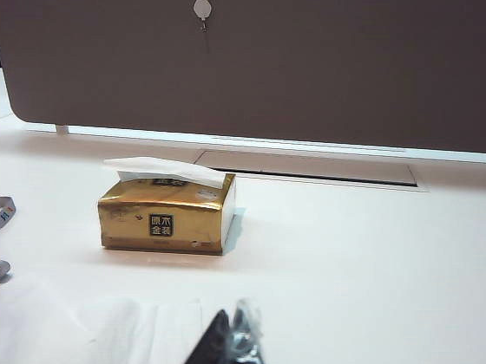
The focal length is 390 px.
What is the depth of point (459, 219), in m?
0.536
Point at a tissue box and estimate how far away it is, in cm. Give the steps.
Position in the image: (176, 216)
Edge pixels: (166, 178), (166, 250)
Size in pixels = 250 − 178 = 72 px
Actual size ≈ 8.0 cm
Distance from the camera = focal length × actual size / size in pixels = 390 × 8.0 / 72 = 43.3 cm
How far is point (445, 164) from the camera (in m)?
0.731
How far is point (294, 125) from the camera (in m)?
0.738
